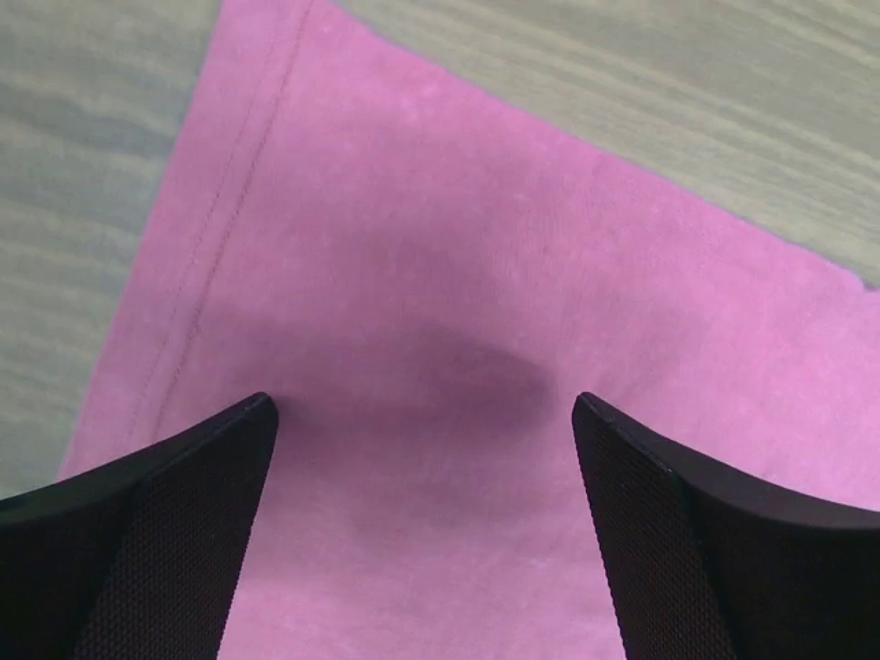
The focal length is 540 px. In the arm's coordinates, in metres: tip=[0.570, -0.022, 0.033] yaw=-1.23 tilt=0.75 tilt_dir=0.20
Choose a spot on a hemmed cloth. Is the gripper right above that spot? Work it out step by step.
Hemmed cloth: at (454, 344)
Going straight down, the gripper lands at: (418, 397)
Offset right in the picture: about 0.011 m
Offset up in the picture: about 0.015 m
Picture right, in the arm's axes = (cos(yaw), sin(yaw)) = (cos(-1.23), sin(-1.23)) = (0.334, -0.942)
Picture up, in the arm's axes = (-sin(yaw), cos(yaw)) = (0.942, 0.334)
Move = offset right * picture right + offset up * picture up = 0.011 * (0.334, -0.942) + 0.015 * (0.942, 0.334) = (0.018, -0.005) m
New position = tip + move = (0.570, -0.022) + (0.018, -0.005) = (0.588, -0.027) m
Length of the move = sqrt(0.018^2 + (-0.005)^2) = 0.019 m
Lined up (within 0.02 m)? 0.019 < 0.02, so yes
